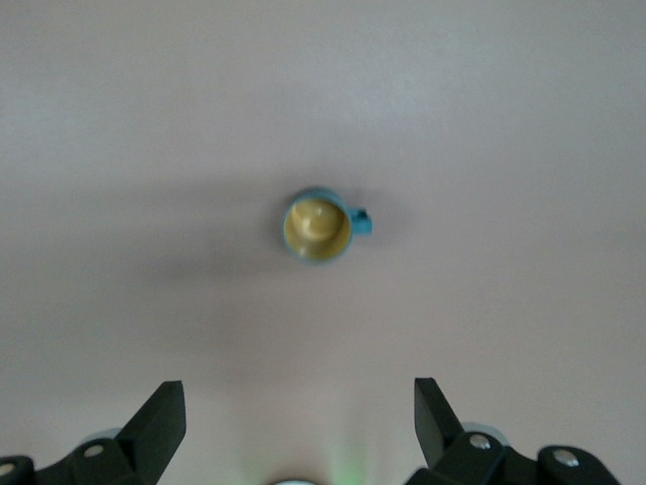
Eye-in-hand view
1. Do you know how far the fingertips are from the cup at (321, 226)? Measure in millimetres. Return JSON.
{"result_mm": 380}
